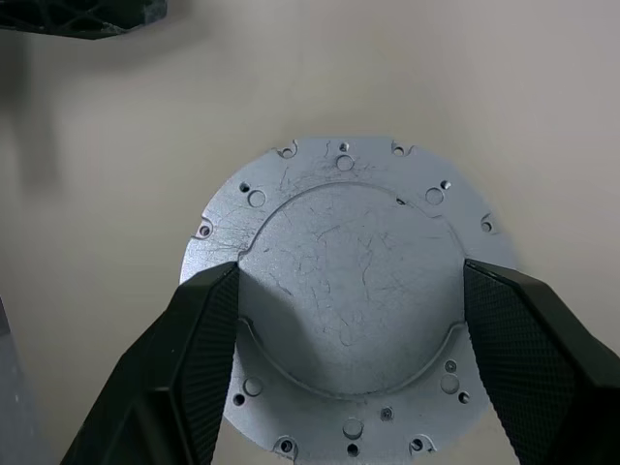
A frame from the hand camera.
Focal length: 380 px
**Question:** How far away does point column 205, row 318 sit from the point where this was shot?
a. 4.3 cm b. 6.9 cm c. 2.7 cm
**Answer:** b. 6.9 cm

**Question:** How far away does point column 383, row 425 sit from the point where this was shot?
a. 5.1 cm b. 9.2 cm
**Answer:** b. 9.2 cm

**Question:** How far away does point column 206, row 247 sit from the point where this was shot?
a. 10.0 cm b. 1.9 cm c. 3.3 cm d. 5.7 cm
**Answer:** a. 10.0 cm

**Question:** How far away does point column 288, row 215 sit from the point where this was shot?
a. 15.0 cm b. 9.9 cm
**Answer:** b. 9.9 cm

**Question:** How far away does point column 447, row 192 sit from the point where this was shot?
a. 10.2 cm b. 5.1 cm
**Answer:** a. 10.2 cm

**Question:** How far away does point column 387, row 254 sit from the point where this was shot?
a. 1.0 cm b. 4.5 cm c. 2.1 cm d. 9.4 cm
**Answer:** d. 9.4 cm

